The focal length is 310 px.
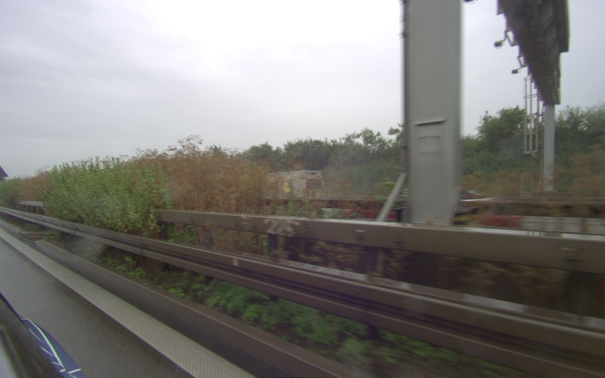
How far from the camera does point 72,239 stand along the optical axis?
9.18 meters

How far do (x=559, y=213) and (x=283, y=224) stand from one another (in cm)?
454

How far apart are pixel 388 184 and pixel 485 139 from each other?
84.2 ft

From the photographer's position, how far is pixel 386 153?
110 ft

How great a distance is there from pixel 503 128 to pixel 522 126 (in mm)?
1356

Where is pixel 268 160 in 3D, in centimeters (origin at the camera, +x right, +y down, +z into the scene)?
(-49, -44, 516)

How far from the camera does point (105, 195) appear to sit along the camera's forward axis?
230 inches

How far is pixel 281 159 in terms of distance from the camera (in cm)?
610

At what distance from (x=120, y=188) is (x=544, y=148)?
22.8 m

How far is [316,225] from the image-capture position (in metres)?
6.00

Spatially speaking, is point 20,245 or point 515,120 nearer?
point 20,245

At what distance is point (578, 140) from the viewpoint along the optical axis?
856 inches

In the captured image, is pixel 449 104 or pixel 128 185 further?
pixel 128 185

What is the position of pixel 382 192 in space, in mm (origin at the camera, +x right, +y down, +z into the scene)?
(1399, 74, 5179)

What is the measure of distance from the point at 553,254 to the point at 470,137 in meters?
29.5

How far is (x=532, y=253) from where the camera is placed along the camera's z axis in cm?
183

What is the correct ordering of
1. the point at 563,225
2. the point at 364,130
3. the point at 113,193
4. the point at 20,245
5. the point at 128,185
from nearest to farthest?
the point at 563,225 → the point at 113,193 → the point at 128,185 → the point at 20,245 → the point at 364,130

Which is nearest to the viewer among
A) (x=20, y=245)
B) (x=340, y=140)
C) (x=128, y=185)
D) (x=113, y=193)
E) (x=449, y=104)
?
(x=449, y=104)

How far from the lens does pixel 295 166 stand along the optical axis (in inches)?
227

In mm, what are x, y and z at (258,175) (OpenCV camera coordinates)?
(-712, -209, 5650)

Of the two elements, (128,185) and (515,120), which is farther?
(515,120)

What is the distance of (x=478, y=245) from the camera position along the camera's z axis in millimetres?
2013

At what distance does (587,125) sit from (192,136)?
25.8 metres
